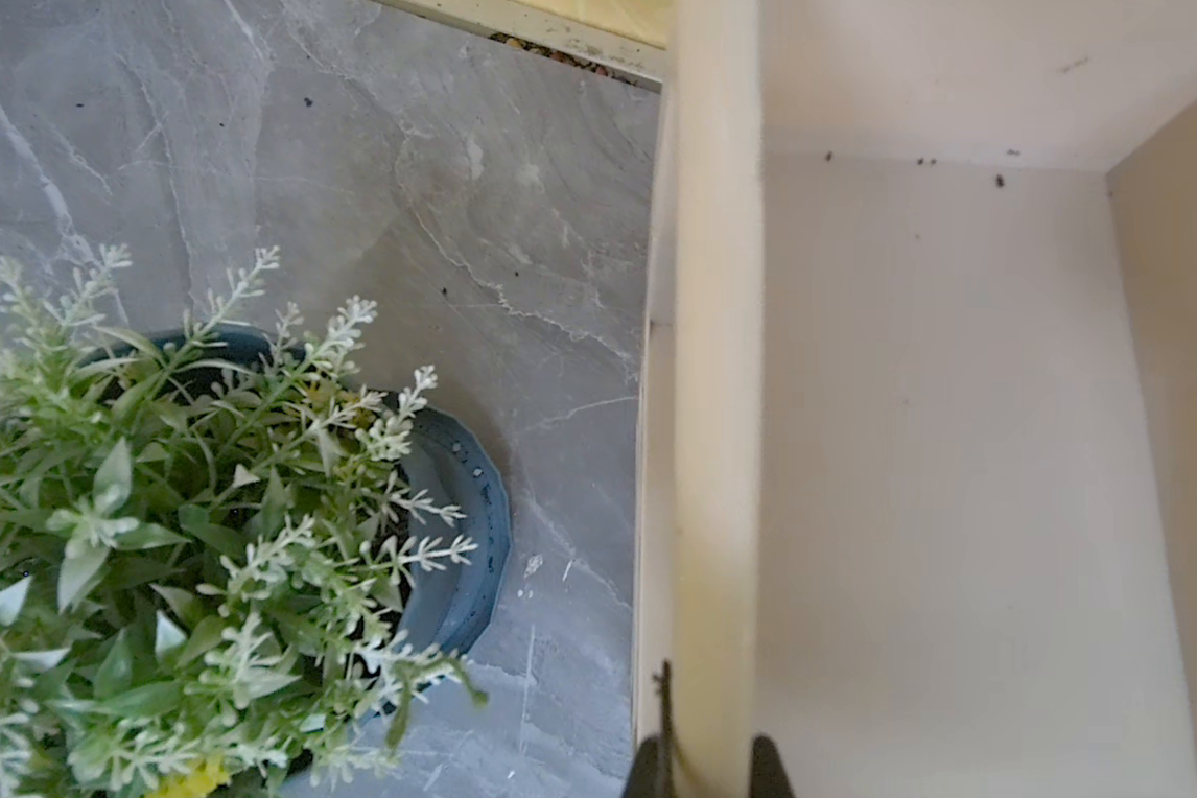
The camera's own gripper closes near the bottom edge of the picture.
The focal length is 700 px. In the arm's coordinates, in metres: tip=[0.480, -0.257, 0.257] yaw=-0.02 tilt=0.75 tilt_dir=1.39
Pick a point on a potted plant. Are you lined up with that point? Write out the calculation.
Potted plant: at (147, 559)
Spot straight below the gripper: (694, 778)
Offset right in the image ≈ -0.120 m
Offset up in the image ≈ 0.030 m
Image right, in the arm's axes = (cos(yaw), sin(yaw)) = (cos(-0.02), sin(-0.02)) = (1.000, -0.020)
Image up, in the arm's axes = (-sin(yaw), cos(yaw)) = (0.020, 1.000)
Move = offset right × image right + offset up × image up = -0.120 × (1.000, -0.020) + 0.030 × (0.020, 1.000) = (-0.119, 0.032) m
Target = tip + move = (0.480, -0.257) + (-0.119, 0.032) = (0.361, -0.225) m
Distance to move = √((-0.119)² + 0.032²) = 0.123 m
Lined up (within 0.02 m)? 0.123 ≥ 0.02, so no
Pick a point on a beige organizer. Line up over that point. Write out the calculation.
Beige organizer: at (1074, 475)
Spot straight below the gripper: (694, 778)
Offset right in the image ≈ 0.093 m
Offset up in the image ≈ 0.047 m
Image right, in the arm's axes = (cos(yaw), sin(yaw)) = (cos(-0.02), sin(-0.02)) = (1.000, -0.020)
Image up, in the arm's axes = (-sin(yaw), cos(yaw)) = (0.020, 1.000)
Move = offset right × image right + offset up × image up = 0.093 × (1.000, -0.020) + 0.047 × (0.020, 1.000) = (0.094, 0.045) m
Target = tip + move = (0.480, -0.257) + (0.094, 0.045) = (0.574, -0.212) m
Distance to move = √(0.094² + 0.045²) = 0.104 m
Already lined up (within 0.02 m)? 0.104 ≥ 0.02, so no
